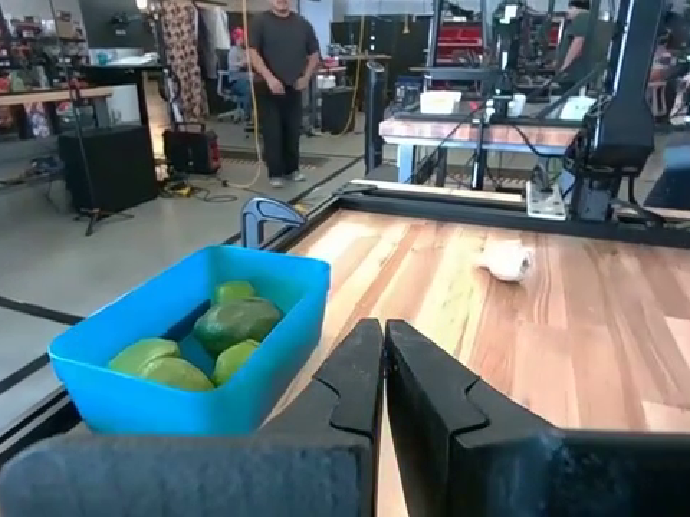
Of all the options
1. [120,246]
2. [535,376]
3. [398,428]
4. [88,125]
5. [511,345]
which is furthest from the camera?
[88,125]

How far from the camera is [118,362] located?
1.015 feet

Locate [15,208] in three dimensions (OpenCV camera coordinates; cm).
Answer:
(-250.6, -37.6, 350.0)

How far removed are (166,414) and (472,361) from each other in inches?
9.28

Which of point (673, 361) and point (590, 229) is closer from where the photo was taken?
point (673, 361)

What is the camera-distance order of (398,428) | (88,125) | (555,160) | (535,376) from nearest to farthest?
1. (398,428)
2. (535,376)
3. (555,160)
4. (88,125)

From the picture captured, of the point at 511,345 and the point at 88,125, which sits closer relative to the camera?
the point at 511,345

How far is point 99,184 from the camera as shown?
11.076 ft

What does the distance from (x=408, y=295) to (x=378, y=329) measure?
38.9 cm

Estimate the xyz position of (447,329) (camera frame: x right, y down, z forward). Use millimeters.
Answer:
(93, 64, 420)

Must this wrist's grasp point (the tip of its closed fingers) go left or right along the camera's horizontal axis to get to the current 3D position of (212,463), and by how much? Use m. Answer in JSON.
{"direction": "left", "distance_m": 0.020}

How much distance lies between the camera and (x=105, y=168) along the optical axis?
3384 millimetres

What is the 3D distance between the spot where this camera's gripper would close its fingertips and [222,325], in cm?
25.6

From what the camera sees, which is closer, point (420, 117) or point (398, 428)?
point (398, 428)

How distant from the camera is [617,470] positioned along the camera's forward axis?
0.035 m

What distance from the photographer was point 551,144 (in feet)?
5.093

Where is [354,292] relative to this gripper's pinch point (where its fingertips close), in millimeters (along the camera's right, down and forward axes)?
(0, 15, 378)

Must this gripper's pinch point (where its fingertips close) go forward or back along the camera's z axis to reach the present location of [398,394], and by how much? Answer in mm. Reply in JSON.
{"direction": "back", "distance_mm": 25}

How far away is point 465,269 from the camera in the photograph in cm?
53.7

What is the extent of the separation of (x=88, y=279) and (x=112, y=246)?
473 mm

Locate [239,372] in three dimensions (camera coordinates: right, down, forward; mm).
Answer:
(-59, 64, 258)

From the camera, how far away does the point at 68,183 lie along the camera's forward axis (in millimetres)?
3402

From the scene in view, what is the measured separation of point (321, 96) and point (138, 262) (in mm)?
3640

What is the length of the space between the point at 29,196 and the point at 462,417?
4589 millimetres

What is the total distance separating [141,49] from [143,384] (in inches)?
176.16

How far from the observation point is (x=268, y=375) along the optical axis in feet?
0.975

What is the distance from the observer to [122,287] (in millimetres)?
2358
